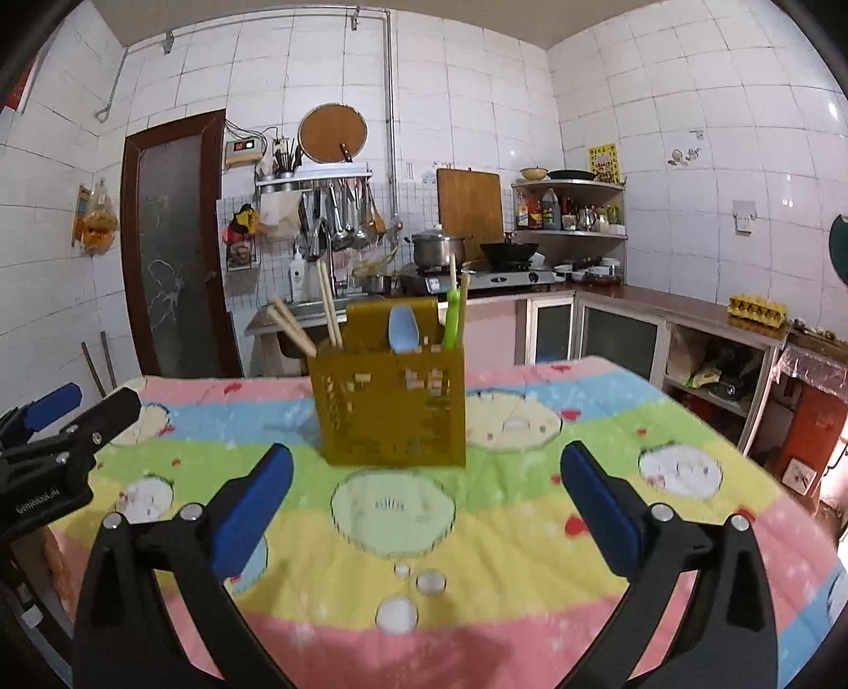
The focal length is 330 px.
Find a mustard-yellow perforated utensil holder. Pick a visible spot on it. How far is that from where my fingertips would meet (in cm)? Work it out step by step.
Where the fingertips would meet: pixel (427, 438), depth ≈ 12.9 cm
Mustard-yellow perforated utensil holder: pixel (389, 408), depth ≈ 31.3 cm
Ahead = object depth − fingertip depth = 31.3 − 12.9 = 18.4 cm
Right of the fingertips ≈ -3.5 cm
Down from the fingertips ≈ 2.2 cm
Total distance = √(ahead² + right² + down²) = √(18.4² + (-3.5)² + 2.2²) = 18.9 cm
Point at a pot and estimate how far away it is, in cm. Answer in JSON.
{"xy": [440, 246], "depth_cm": 140.9}
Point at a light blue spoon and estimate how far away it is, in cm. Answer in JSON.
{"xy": [403, 328], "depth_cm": 36.2}
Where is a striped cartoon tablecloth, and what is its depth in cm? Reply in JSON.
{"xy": [477, 535], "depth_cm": 23.2}
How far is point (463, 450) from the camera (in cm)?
32.2
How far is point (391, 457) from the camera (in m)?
0.328
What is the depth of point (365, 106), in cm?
143.4
